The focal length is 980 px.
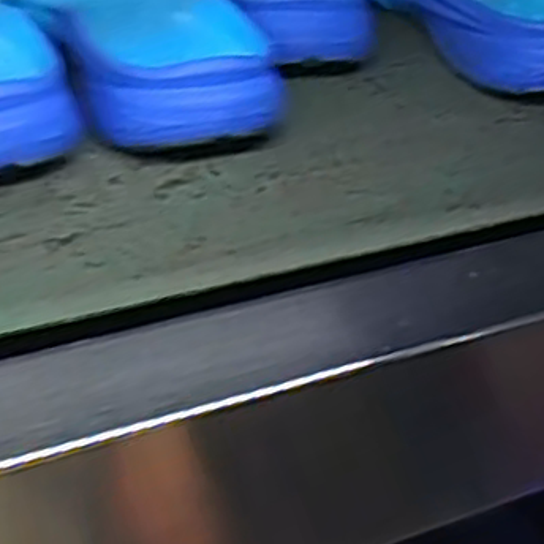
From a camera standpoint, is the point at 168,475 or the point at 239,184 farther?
the point at 168,475

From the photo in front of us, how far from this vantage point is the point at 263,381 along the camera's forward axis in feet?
0.98

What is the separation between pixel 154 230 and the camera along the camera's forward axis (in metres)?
0.36

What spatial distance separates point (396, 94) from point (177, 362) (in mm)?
223

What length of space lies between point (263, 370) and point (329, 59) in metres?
0.21

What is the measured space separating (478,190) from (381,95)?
3.40 inches

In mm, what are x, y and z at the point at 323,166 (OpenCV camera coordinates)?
(21, -44, 407)

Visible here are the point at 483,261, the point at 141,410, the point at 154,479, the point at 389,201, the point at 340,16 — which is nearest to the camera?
the point at 141,410

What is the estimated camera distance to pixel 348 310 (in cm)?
32.5

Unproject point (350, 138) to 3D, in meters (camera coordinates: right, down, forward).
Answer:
(0.034, -0.058, 0.426)

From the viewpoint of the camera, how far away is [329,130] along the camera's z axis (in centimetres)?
43.1

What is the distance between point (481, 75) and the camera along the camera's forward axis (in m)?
0.47

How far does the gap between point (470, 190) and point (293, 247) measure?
88mm

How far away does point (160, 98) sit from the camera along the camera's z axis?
0.39 m

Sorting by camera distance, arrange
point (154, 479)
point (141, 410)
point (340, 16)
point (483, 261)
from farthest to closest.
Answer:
point (154, 479) → point (340, 16) → point (483, 261) → point (141, 410)

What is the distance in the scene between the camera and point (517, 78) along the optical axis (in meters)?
0.45

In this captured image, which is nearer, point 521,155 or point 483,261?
point 483,261

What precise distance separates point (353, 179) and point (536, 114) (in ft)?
0.37

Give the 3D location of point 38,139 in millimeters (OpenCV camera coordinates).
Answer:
(-89, -50, 367)

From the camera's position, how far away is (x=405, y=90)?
1.538 ft

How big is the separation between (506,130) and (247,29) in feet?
0.41

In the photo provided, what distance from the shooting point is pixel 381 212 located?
0.38 metres
